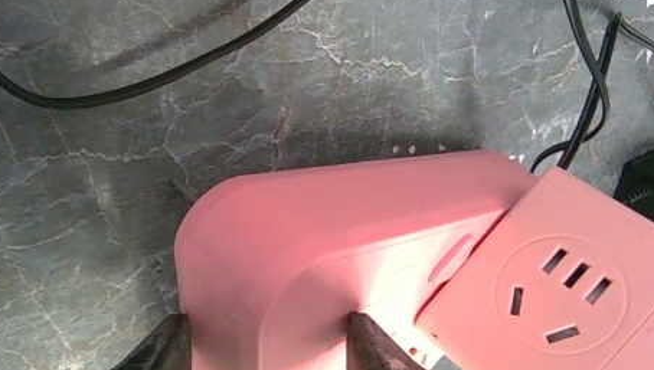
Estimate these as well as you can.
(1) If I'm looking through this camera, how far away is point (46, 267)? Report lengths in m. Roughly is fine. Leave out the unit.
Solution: 0.14
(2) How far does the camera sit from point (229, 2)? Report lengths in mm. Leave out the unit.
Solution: 140
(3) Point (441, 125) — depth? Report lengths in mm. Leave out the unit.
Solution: 203
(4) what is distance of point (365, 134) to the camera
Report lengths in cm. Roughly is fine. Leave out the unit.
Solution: 18
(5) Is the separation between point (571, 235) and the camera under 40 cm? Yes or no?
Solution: Yes.
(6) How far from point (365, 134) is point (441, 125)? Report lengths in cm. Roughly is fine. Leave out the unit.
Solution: 3
